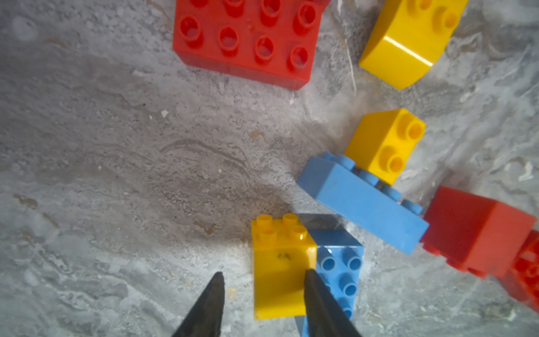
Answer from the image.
the blue lego near (343, 187), width
Use cm. Approx. 2.5 centimetres.
camera to the blue lego near (343, 187) distance pls
Use cm. Approx. 9.1 centimetres.
How broad is the yellow lego near (283, 242), in cm? Approx. 3.1 centimetres.
Is the breadth of the yellow brick near (388, 135) smaller than 2 centimetres? Reply YES or NO. NO.
